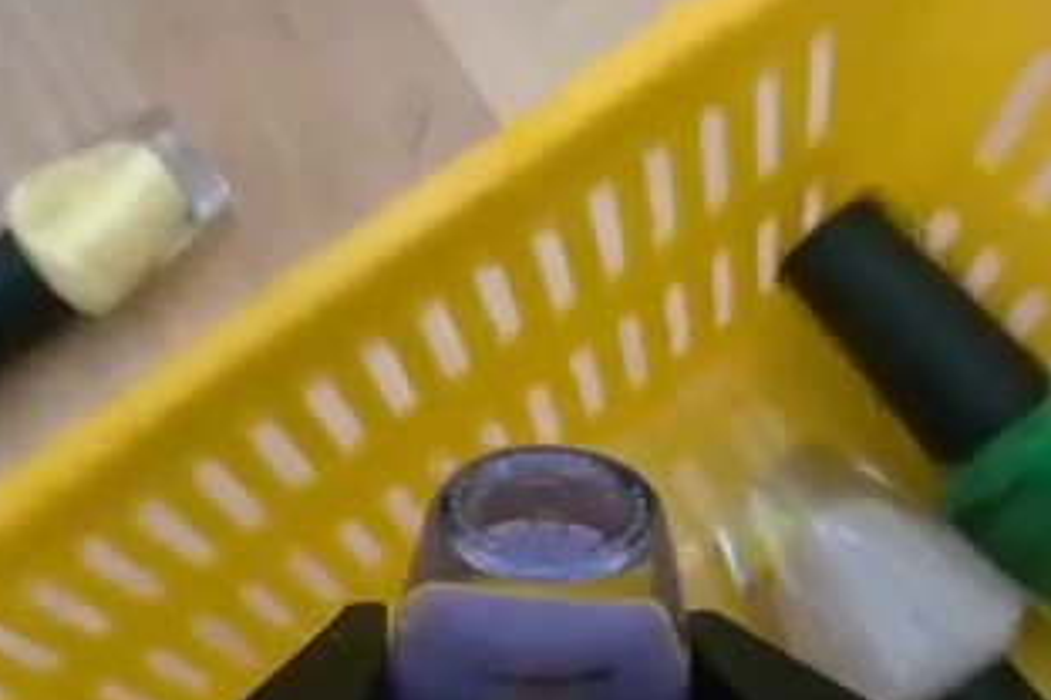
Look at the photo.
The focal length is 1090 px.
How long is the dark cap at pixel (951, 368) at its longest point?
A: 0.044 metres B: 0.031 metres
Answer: B
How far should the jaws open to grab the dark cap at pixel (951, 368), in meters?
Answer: 0.014 metres
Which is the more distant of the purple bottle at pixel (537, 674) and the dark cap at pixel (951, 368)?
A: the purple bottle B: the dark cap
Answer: B
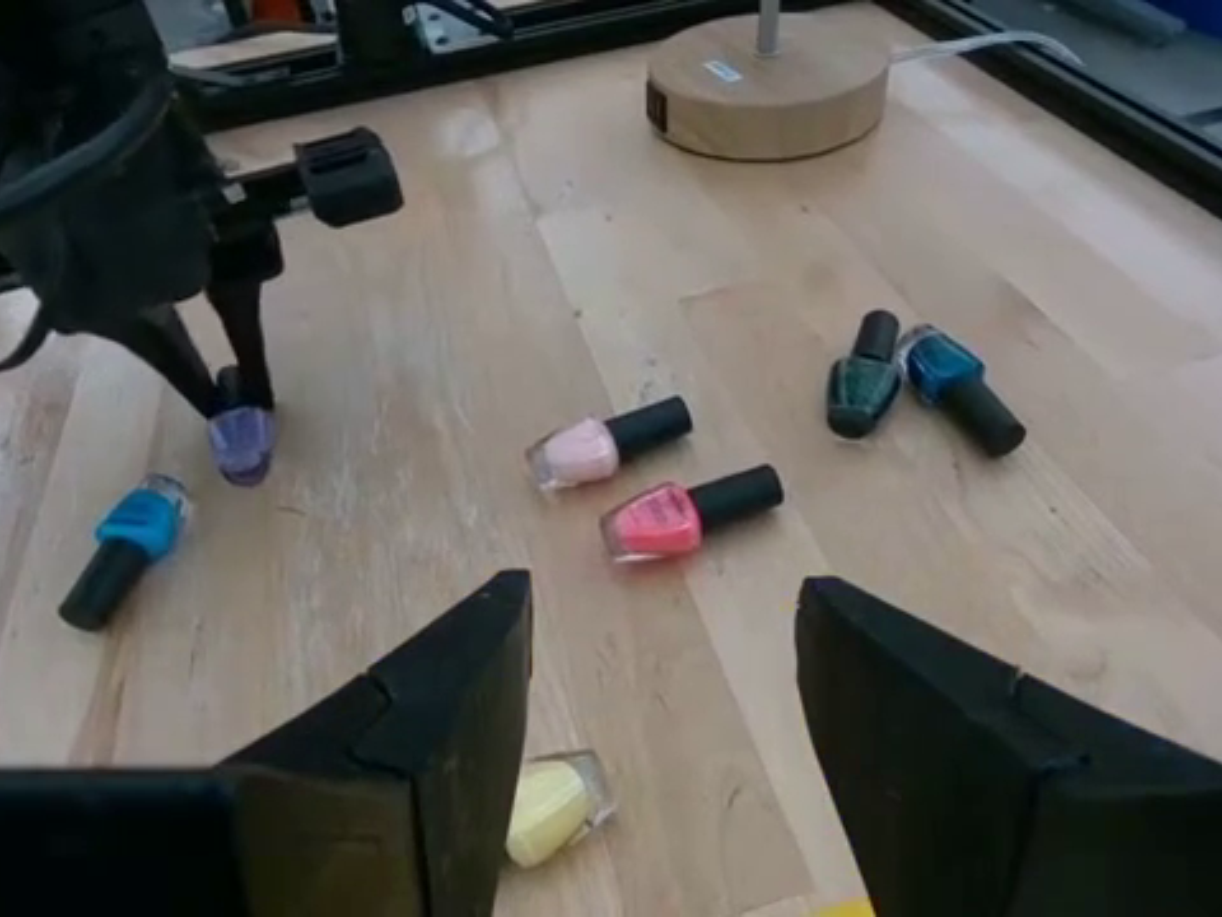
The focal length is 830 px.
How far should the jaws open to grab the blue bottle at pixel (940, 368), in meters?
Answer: 0.023 metres
